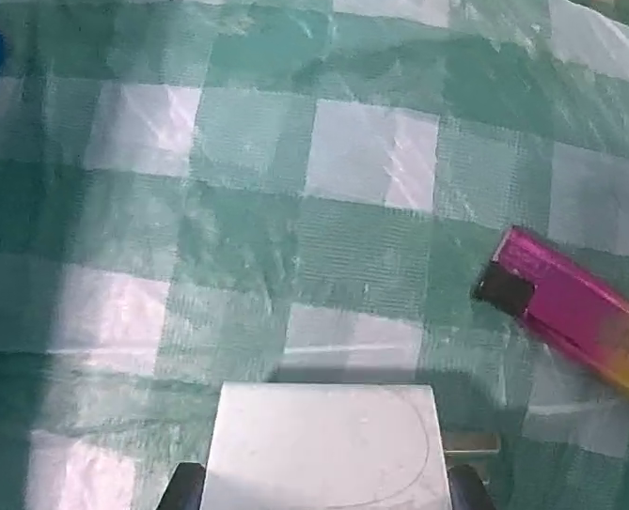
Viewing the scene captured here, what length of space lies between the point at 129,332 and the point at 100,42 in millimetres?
96

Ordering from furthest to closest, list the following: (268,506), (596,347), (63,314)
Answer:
(63,314) > (596,347) > (268,506)

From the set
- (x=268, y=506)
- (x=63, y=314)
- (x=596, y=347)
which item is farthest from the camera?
(x=63, y=314)

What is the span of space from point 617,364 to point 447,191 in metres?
0.07

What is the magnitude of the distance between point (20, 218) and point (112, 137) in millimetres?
39

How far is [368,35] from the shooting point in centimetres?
16.8

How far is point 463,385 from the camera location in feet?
0.49

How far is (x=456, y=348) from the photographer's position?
152 millimetres

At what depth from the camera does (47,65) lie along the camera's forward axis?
175mm

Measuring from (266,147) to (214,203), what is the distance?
0.071ft

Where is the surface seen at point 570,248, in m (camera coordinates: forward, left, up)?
(0.154, -0.072, 0.003)

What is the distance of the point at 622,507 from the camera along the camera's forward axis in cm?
14.1

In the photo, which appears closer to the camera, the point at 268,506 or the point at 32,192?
the point at 268,506

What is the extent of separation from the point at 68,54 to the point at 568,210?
0.540ft

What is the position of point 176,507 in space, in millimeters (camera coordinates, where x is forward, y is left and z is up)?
(97, 26, -46)

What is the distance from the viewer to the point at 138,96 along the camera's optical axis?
0.558ft

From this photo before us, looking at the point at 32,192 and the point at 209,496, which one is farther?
the point at 32,192

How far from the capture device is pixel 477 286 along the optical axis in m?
0.15

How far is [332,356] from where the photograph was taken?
0.505 feet

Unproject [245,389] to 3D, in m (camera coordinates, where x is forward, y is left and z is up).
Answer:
(0.128, 0.016, -0.030)

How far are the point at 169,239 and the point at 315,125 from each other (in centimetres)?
5.3

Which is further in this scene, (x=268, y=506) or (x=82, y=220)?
(x=82, y=220)

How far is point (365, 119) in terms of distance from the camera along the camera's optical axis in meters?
0.16
